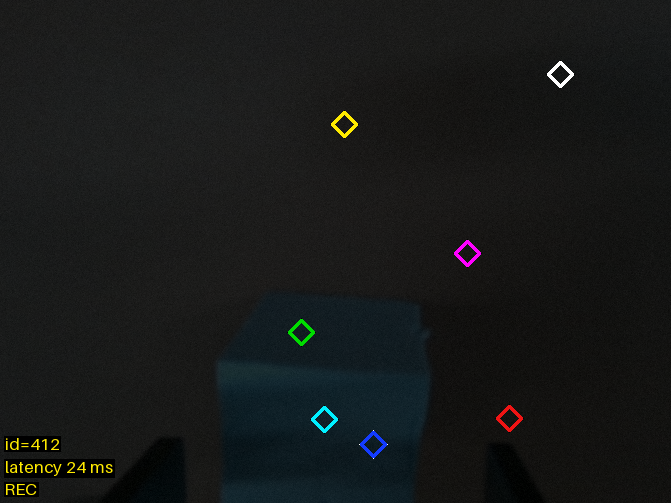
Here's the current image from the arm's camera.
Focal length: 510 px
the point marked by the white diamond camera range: 16.5 centimeters
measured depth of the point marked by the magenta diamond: 18.2 centimeters
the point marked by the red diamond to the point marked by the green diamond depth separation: 3.9 centimeters
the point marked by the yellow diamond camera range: 17.7 centimeters
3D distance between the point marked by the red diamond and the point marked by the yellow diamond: 12.9 centimeters
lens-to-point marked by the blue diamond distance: 13.5 centimeters
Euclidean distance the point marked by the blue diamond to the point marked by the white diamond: 13.1 centimeters
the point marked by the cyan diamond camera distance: 13.5 centimeters
